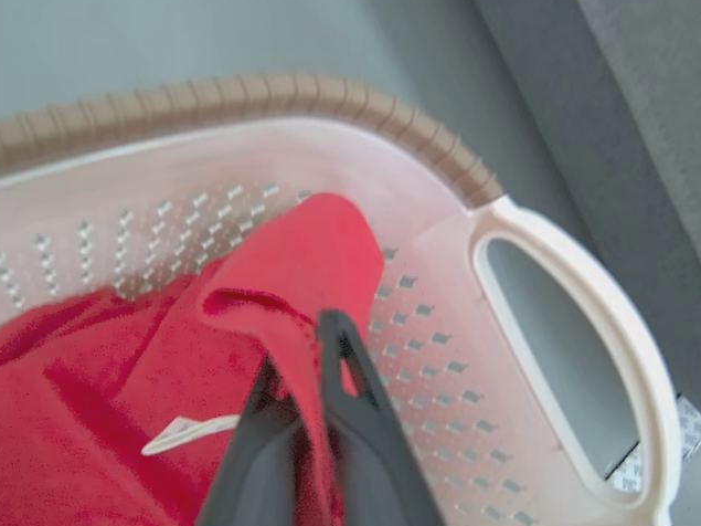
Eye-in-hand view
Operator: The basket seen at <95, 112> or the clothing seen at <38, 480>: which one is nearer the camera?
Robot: The basket
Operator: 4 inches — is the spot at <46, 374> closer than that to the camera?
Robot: No
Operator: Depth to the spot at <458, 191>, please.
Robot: 16.7 centimeters
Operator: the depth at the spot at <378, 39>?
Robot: 40.1 centimeters
